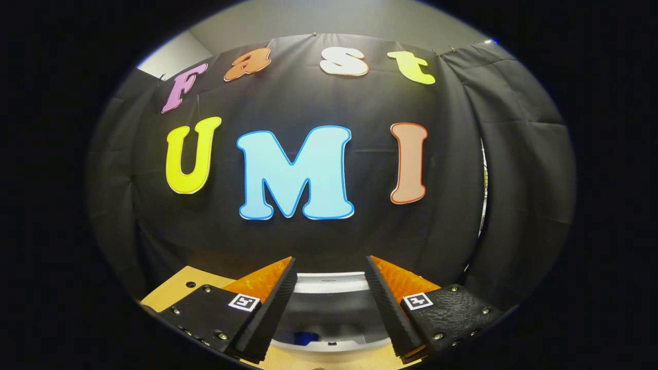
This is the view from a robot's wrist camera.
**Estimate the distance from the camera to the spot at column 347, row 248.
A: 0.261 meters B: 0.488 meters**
B

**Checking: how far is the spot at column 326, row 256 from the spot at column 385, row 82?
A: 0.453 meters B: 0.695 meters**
B

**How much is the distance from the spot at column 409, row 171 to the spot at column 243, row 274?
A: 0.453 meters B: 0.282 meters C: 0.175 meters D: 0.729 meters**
D

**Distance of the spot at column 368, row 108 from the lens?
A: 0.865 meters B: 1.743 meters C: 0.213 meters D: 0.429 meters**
D

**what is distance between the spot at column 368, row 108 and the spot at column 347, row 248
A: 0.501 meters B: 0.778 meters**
A

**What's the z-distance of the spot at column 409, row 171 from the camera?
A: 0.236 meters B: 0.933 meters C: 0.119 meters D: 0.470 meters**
D

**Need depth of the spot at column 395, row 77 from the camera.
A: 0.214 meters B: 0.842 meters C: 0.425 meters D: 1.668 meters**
C

